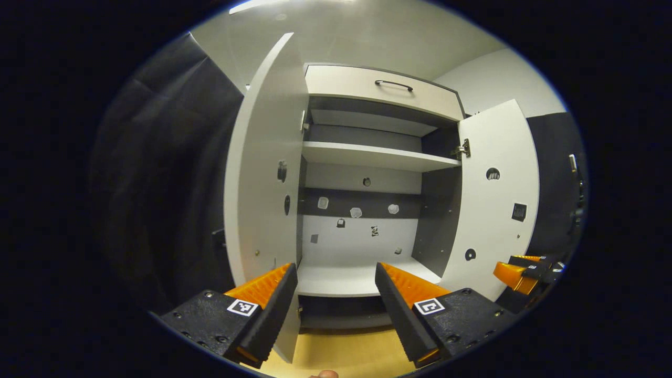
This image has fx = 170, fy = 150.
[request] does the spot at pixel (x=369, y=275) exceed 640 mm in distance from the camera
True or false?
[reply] false
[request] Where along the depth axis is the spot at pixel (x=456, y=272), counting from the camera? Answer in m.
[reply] I'd estimate 0.332 m.
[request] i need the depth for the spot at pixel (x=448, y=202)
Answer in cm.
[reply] About 43.0 cm.
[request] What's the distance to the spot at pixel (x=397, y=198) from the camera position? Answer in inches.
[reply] I'd estimate 23.9 in.
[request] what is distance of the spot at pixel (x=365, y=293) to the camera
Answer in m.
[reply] Approximately 0.387 m.
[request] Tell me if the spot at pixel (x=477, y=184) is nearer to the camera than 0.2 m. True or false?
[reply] false
